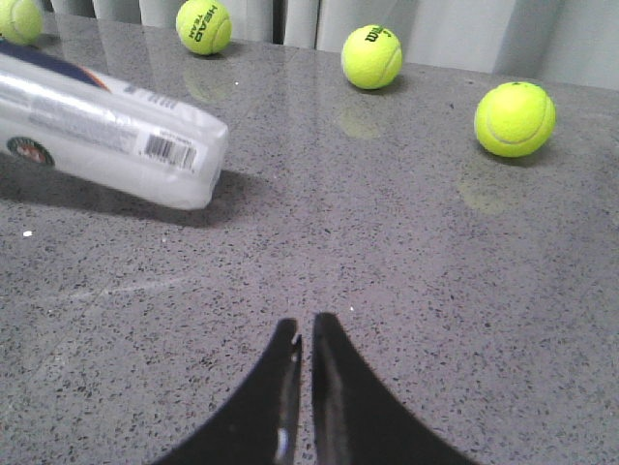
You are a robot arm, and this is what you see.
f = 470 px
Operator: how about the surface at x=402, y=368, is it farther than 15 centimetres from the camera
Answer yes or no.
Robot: yes
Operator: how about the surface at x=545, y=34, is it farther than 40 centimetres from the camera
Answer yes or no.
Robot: yes
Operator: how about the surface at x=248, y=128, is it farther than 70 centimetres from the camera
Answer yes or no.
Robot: no
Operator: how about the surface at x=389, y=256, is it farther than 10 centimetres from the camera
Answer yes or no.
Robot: yes
